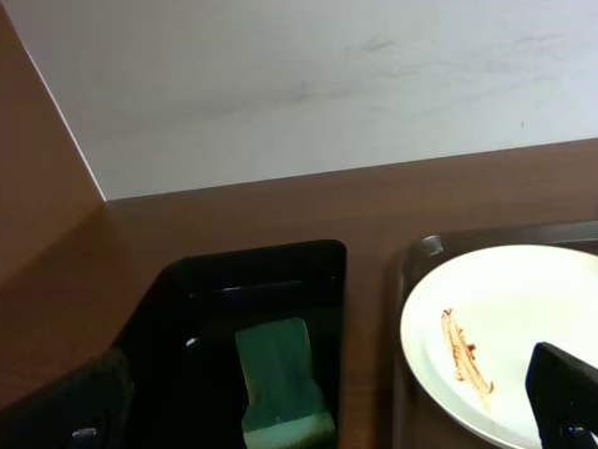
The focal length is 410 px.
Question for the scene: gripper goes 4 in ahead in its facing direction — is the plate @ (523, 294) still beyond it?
Yes

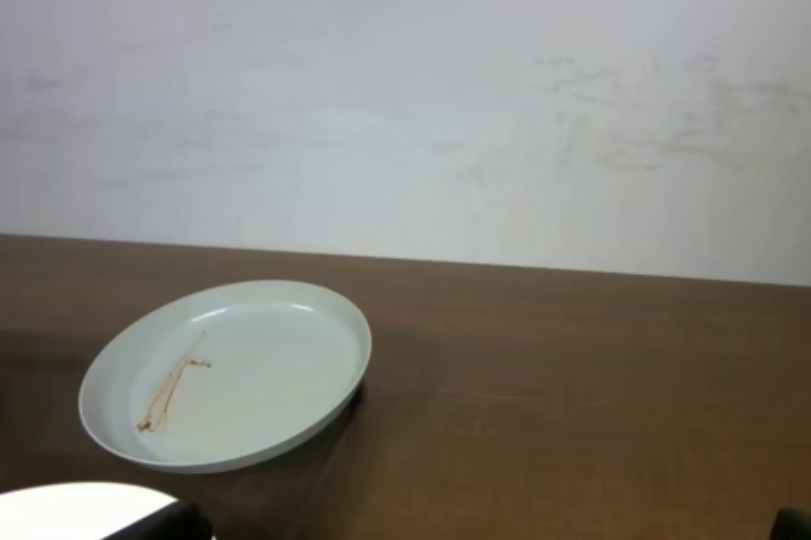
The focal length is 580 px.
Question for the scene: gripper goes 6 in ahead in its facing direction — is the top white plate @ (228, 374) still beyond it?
Yes

